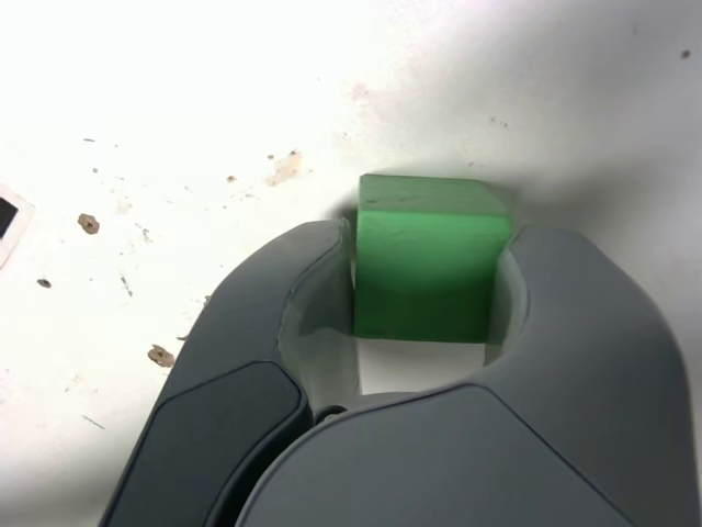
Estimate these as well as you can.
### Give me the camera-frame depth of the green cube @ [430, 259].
10.7 cm

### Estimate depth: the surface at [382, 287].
11.1 cm

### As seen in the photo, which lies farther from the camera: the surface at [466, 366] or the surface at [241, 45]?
The surface at [466, 366]

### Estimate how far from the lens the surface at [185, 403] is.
7.1 cm

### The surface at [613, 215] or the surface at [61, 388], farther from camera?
The surface at [61, 388]

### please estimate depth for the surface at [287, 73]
13.1 cm

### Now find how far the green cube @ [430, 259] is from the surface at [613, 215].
8.1 cm

